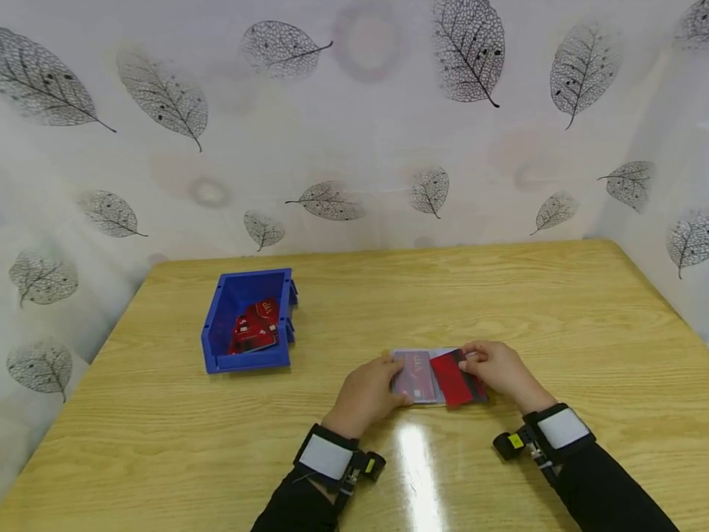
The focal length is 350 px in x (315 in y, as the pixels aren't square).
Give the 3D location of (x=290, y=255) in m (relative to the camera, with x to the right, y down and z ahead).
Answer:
(-0.136, -0.024, 0.754)

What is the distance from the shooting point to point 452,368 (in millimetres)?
509

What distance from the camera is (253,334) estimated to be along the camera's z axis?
60.6 centimetres

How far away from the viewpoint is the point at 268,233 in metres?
0.715

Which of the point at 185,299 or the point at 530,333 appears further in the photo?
the point at 185,299

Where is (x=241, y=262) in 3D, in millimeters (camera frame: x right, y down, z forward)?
(-237, -10, 761)

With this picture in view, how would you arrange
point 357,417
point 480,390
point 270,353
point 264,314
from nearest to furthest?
point 357,417
point 480,390
point 270,353
point 264,314

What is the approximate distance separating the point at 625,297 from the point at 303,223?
62.2 centimetres

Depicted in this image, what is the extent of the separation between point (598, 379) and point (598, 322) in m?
0.122

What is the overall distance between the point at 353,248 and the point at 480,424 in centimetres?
43.7

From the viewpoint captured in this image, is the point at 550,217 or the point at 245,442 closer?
the point at 245,442

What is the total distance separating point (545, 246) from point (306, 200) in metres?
0.504

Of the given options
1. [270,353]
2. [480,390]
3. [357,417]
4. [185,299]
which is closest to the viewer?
[357,417]

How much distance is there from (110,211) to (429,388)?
0.634 m

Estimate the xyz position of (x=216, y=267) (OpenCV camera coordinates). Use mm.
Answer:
(-287, 3, 756)

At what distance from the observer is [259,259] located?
75.8 centimetres

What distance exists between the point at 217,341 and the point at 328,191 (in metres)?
0.333

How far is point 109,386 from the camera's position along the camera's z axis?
0.567 meters

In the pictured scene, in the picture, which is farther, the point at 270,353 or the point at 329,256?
the point at 329,256

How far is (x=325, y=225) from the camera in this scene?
27.58 inches

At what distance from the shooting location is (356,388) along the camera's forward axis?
44.1cm

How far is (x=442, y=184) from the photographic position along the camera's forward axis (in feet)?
2.031

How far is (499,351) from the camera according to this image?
457mm
